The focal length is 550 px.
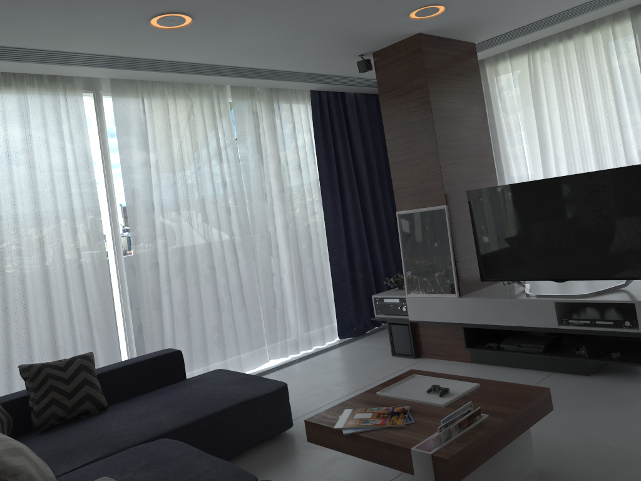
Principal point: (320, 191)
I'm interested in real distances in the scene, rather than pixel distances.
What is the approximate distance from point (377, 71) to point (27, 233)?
2.94 meters

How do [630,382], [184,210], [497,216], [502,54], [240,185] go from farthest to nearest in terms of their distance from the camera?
[502,54]
[240,185]
[184,210]
[497,216]
[630,382]

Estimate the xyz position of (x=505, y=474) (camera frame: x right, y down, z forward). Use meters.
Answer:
(0.78, 1.19, 2.32)

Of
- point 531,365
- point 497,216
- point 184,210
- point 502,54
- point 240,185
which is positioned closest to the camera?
point 531,365

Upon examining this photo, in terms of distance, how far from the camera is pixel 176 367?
3.75m

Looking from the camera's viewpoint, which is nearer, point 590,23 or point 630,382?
point 630,382

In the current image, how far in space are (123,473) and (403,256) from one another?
2761 mm

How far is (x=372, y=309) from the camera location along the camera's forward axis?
591 cm

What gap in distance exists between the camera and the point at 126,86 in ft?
14.5

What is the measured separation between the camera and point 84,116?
13.8 feet

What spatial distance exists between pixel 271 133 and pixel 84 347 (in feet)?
8.09

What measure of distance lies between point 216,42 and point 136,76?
2.89 feet

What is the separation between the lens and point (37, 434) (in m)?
3.00

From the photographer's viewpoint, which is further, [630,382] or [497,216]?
[497,216]

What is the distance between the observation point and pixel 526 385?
2.58 meters

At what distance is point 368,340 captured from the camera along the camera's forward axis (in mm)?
5374

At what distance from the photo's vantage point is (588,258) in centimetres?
362

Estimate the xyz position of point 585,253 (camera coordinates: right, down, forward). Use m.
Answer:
(1.74, 0.41, 3.63)

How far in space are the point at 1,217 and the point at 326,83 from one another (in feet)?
10.1

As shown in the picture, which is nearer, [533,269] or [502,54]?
[533,269]

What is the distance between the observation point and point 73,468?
2492 mm

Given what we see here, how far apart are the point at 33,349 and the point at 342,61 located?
3.23 m

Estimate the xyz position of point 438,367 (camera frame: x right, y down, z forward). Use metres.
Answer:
(0.89, 1.33, 4.19)
